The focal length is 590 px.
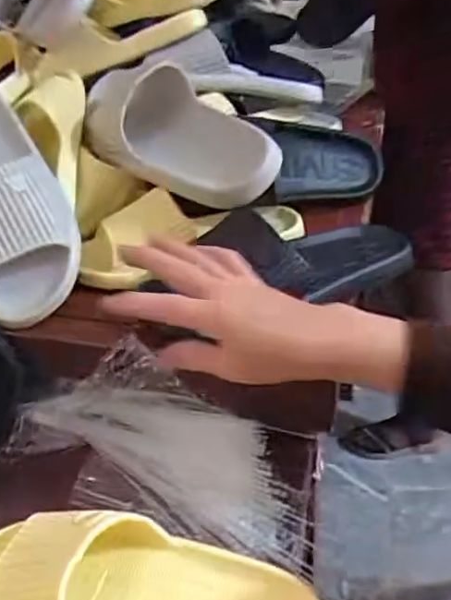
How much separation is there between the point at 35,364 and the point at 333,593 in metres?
0.92

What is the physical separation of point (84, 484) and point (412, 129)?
3.188 feet

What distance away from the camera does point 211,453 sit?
18.76 inches

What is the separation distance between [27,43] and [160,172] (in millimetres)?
320

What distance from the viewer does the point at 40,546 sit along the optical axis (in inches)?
14.46

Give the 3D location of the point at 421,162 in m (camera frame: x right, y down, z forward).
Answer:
(0.394, -0.275, 1.194)

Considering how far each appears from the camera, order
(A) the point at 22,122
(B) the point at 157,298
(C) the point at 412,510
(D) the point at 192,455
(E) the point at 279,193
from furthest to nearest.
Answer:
(C) the point at 412,510, (E) the point at 279,193, (A) the point at 22,122, (D) the point at 192,455, (B) the point at 157,298

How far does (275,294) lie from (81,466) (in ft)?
0.71

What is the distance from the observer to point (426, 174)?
120.7cm

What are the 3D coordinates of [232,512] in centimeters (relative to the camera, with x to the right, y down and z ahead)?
(0.5, 15.9, 43.6)

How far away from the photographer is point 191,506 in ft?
1.46

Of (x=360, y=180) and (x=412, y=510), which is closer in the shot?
(x=360, y=180)

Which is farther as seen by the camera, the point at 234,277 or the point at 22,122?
the point at 22,122

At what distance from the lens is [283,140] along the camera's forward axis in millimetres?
651

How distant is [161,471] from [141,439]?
0.127 ft

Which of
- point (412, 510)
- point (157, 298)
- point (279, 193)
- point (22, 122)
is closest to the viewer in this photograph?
point (157, 298)

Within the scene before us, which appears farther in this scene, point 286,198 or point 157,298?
point 286,198

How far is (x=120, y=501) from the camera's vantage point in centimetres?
45.7

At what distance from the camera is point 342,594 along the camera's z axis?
3.806ft

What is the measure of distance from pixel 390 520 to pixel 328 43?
1085 mm

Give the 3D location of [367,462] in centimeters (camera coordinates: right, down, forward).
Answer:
(34.4, 39.4, 142.9)

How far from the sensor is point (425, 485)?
1372mm

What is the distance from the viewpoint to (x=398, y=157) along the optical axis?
1.18 m
